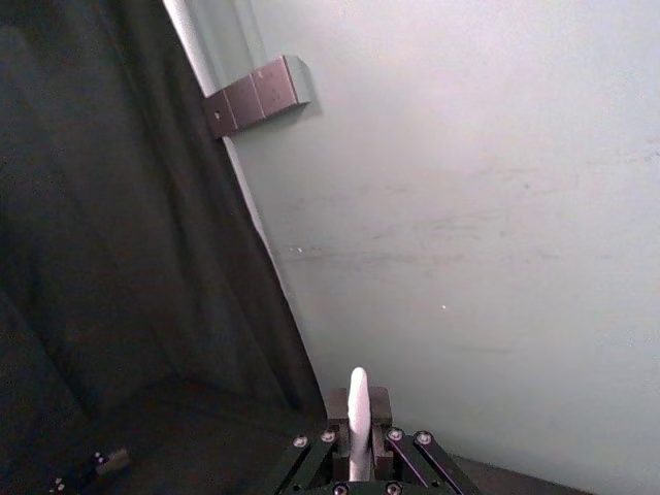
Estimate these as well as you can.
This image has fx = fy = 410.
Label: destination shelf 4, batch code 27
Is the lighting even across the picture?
No, the pale surface is bright while the dark fabric and the lower left are in deep shadow.

depth from camera for the spot at pixel column 535, row 274
Reply in plain English.
Roughly 25.6 in.

Does the camera see the spot at pixel column 255, row 292 from a shorter distance than the spot at pixel column 197, row 439? Answer yes or no.
no

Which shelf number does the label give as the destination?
The label gives shelf 4 as the destination.

hey which is further back, the point at pixel column 358, row 418 or the spot at pixel column 267, row 311
Reply in plain English.
The spot at pixel column 267, row 311 is deeper.

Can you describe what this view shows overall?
A pale, scuffed flat surface fills much of the view, with a brownish block-like piece marked by dividing lines at its edge. Dark fabric hangs or lies along the left side. A black gripper with a whitish finger-like tip reaches in from the bottom.

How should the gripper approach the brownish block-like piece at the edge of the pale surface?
Approach it slowly and test it gently first, since it may be fixed to the surface.

